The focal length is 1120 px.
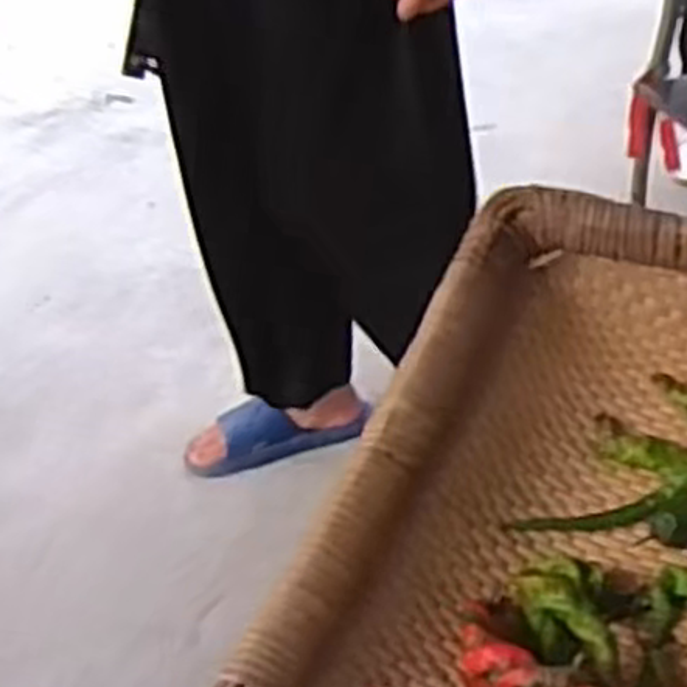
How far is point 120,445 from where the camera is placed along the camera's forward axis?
5.462 ft

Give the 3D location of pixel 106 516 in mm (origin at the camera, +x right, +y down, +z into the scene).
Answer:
(-323, 237, 1529)

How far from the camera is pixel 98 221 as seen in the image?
233.3cm

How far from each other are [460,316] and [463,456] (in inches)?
3.58

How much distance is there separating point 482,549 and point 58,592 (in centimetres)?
86.7

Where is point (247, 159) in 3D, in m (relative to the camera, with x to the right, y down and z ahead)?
(-0.104, -0.201, 1.232)

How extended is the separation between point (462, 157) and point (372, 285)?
16.8 centimetres

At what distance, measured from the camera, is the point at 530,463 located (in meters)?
0.73

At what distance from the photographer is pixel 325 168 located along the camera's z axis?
46.05 inches

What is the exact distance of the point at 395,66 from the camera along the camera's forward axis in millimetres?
1087

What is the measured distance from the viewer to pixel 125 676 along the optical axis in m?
1.27

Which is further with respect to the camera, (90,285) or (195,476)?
(90,285)

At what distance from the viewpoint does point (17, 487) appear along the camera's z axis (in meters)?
1.59

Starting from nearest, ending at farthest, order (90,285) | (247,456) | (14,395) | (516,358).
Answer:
(516,358), (247,456), (14,395), (90,285)

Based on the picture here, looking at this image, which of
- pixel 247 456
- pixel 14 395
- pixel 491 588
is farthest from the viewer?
pixel 14 395

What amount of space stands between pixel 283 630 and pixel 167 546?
0.90m

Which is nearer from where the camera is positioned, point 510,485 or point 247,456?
point 510,485

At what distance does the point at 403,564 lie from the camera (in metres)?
0.65

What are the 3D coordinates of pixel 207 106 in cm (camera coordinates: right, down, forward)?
(-14.4, -25.0, 119.3)

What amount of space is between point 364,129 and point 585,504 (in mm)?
521

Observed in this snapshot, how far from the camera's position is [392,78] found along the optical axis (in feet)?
3.58

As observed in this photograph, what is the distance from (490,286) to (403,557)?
0.643 feet

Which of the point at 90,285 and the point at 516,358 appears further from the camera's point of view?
the point at 90,285
